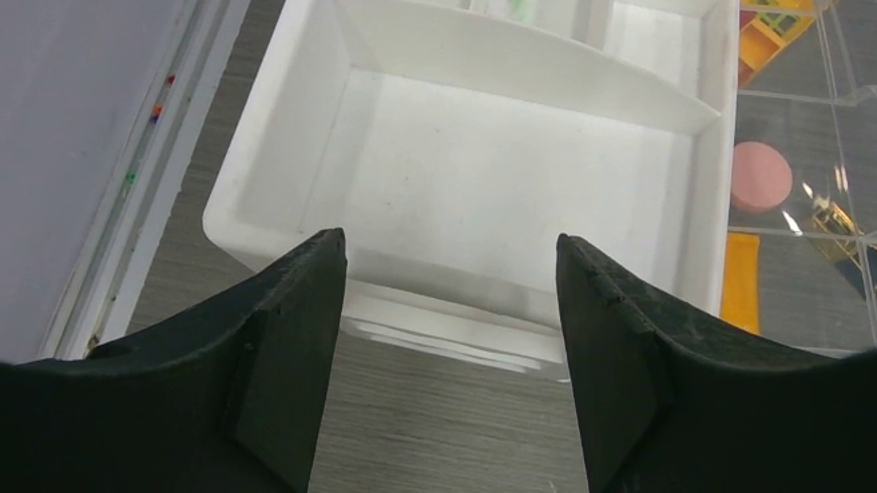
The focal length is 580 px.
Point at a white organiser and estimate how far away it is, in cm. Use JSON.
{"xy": [488, 112], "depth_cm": 24.6}
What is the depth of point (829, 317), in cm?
42.4
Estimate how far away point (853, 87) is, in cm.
32.5
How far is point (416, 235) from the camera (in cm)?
22.9
